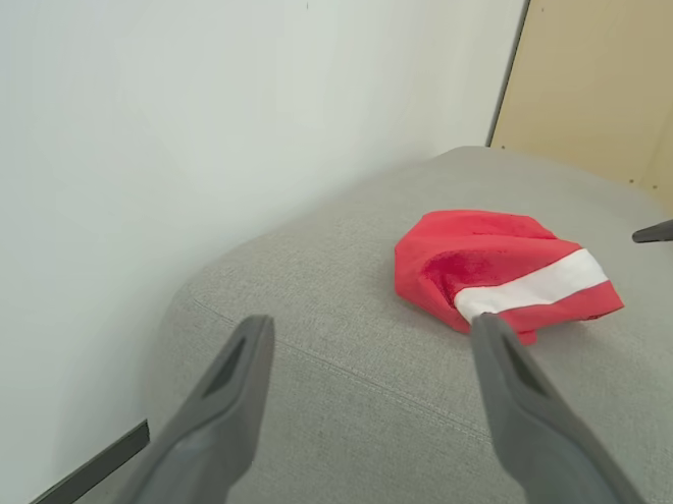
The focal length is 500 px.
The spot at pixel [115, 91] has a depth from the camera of 49.8 cm.
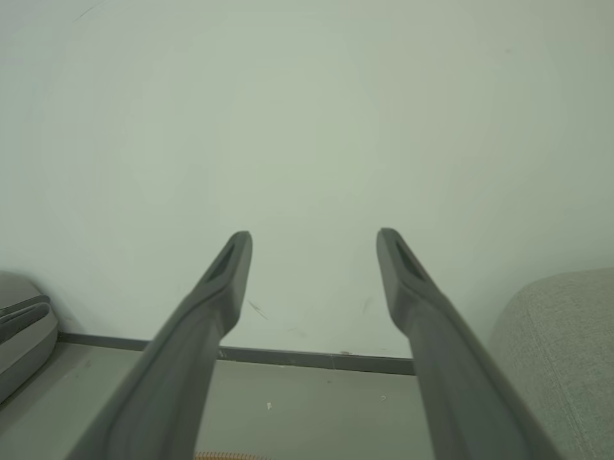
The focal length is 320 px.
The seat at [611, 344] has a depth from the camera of 27.3 cm.
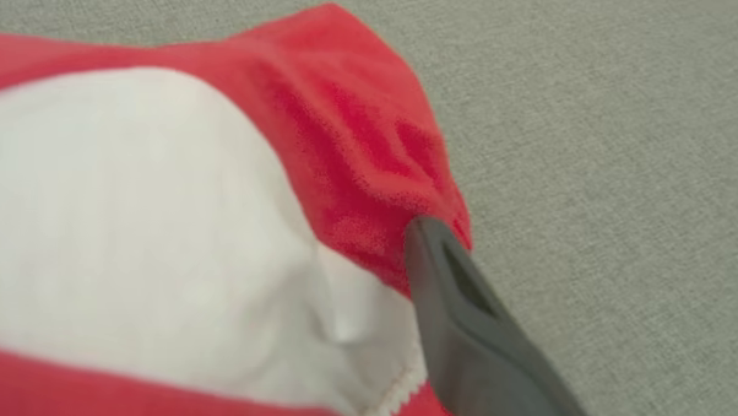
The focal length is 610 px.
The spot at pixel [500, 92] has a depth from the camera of 26.9 cm.
